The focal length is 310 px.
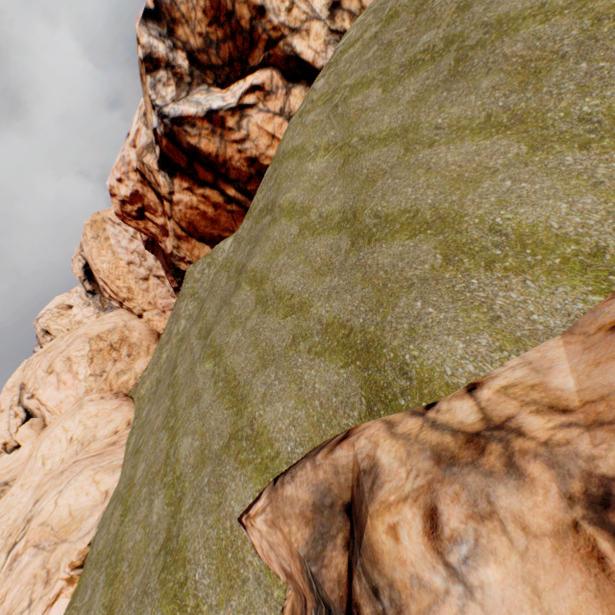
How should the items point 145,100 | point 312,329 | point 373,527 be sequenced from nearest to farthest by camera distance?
point 373,527 → point 312,329 → point 145,100

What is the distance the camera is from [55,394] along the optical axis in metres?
31.9

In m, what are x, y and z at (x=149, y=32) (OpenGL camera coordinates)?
(-10.58, 18.42, -20.58)

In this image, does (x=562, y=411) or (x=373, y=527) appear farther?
(x=373, y=527)

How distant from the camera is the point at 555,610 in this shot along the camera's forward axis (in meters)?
1.88

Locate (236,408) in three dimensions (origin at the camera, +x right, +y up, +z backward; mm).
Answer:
(-1972, -2831, -8586)

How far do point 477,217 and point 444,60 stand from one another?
270 inches

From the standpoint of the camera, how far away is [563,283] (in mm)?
4562

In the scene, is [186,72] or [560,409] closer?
[560,409]

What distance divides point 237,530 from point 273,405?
252 centimetres

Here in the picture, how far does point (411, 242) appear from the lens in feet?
21.8

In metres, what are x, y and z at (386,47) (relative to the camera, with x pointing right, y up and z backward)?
(3.20, 10.50, -12.42)

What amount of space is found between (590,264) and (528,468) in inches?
147

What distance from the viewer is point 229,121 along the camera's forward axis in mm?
19656

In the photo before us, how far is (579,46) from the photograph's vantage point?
6.44 m

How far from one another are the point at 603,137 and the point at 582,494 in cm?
657

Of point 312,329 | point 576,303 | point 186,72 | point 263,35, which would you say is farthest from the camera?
point 186,72

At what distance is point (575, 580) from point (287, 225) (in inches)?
449

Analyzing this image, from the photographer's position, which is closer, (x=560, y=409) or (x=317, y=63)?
(x=560, y=409)

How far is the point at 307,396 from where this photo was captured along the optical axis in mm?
6895

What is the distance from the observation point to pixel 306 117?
626 inches

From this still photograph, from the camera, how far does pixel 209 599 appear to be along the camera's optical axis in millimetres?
5840

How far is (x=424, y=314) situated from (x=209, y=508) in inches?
251
